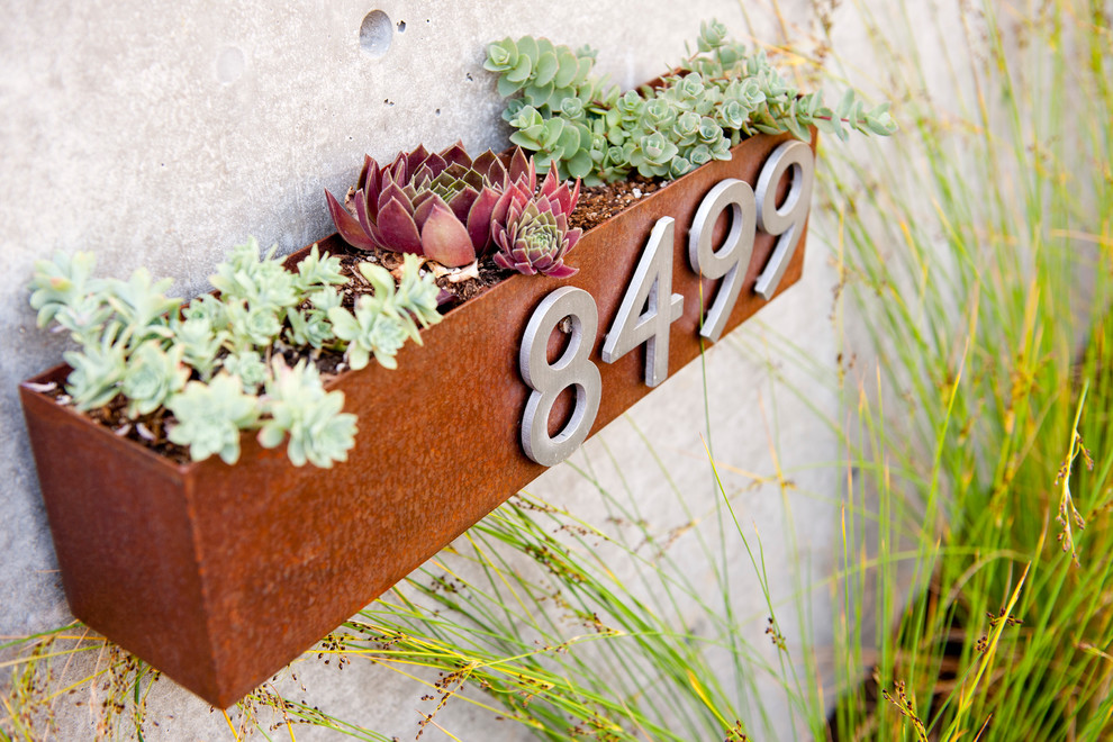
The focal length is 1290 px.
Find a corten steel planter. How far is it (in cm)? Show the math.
Position in the image: (363, 513)
Edge pixels: (77, 614), (813, 142)
Apparent size = sqrt((813 - 77)^2 + (614 - 142)^2) = 874 px
Physical size ≈ 47.2 cm
Depth = focal length * physical size / apparent size = 1290 * 47.2 / 874 = 69.7 cm
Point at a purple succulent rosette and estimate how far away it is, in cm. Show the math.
Position in the image: (426, 202)
Edge pixels: (334, 220), (530, 169)
Apparent size = sqrt((530 - 334)^2 + (220 - 169)^2) = 203 px
Physical size ≈ 12.1 cm
Depth = focal length * physical size / apparent size = 1290 * 12.1 / 203 = 76.9 cm
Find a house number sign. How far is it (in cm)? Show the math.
Position in the image: (660, 298)
Edge pixels: (523, 417), (813, 165)
Apparent size = sqrt((813 - 523)^2 + (417 - 165)^2) = 384 px
Physical size ≈ 26.0 cm
Depth = focal length * physical size / apparent size = 1290 * 26.0 / 384 = 87.3 cm
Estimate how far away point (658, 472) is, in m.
1.190
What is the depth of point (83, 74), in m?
0.680
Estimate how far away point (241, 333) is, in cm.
67.3
